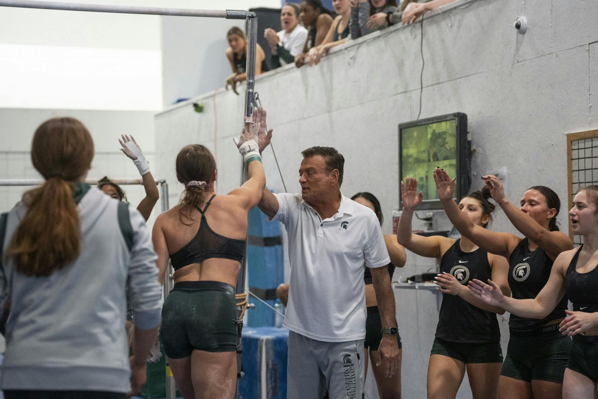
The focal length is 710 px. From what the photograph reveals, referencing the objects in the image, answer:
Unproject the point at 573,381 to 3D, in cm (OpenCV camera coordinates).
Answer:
(112, 74, 288)

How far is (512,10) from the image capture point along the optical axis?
158 inches

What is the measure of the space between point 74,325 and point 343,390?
1.56 m

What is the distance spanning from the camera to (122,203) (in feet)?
6.64

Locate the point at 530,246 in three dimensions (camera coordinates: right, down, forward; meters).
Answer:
(1.09, 0.22, 3.34)

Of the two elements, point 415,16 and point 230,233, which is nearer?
point 230,233

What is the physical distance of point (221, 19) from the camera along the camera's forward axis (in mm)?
9206

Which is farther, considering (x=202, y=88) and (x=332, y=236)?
(x=202, y=88)

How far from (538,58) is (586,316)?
1.67m

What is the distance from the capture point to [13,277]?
1.93 metres

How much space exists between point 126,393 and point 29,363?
28 cm

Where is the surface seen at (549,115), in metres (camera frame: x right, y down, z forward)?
(1.35, -0.46, 3.80)

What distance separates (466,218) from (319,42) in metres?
3.27

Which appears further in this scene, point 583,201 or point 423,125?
point 423,125

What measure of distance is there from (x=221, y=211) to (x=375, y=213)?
1.49 metres

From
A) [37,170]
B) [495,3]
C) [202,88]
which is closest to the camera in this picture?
[37,170]

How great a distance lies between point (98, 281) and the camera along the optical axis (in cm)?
193

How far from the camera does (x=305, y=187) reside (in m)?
3.35

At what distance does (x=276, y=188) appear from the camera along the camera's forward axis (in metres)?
6.83

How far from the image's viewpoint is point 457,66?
4.46m

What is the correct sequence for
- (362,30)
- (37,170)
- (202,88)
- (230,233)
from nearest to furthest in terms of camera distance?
(37,170) → (230,233) → (362,30) → (202,88)

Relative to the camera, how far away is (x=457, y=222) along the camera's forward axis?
3391 mm

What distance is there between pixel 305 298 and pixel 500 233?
1.03m
